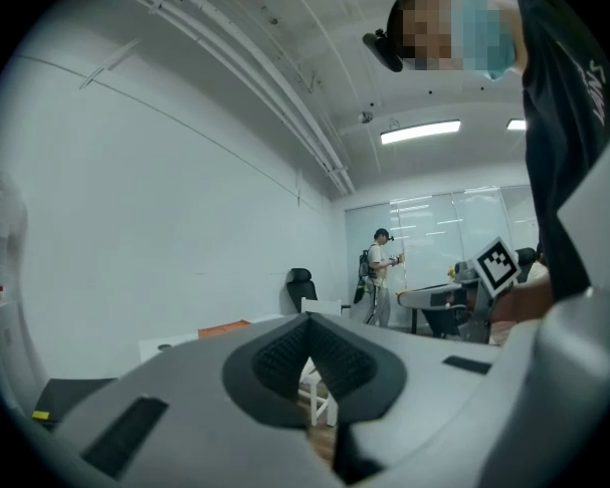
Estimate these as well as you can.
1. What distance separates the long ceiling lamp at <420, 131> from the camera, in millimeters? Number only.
1452
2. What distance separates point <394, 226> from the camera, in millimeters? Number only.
2627
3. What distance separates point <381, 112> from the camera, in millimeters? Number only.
1932
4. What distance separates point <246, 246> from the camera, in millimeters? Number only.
1299
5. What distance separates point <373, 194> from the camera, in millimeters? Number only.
2885
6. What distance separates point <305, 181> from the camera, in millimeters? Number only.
2377
